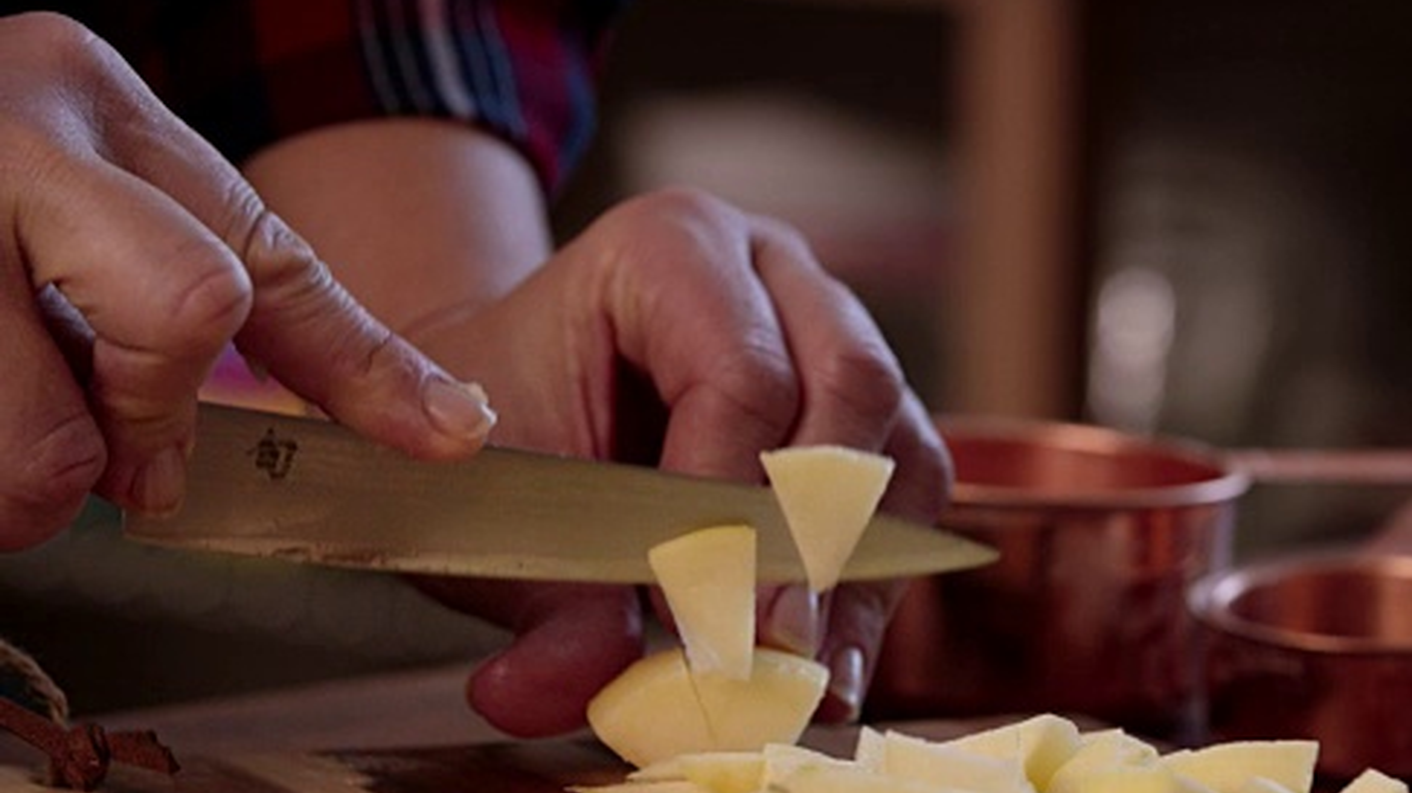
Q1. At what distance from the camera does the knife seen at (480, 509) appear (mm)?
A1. Around 806 millimetres.

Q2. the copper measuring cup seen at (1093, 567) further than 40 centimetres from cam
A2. yes

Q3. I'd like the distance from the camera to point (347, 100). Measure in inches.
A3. Roughly 37.6 inches.

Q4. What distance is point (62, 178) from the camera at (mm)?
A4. 719 millimetres or so.

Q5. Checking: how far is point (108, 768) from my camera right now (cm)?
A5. 78.9 centimetres or so.

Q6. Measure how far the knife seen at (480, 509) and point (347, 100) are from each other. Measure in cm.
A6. Roughly 18.0 centimetres in a straight line.

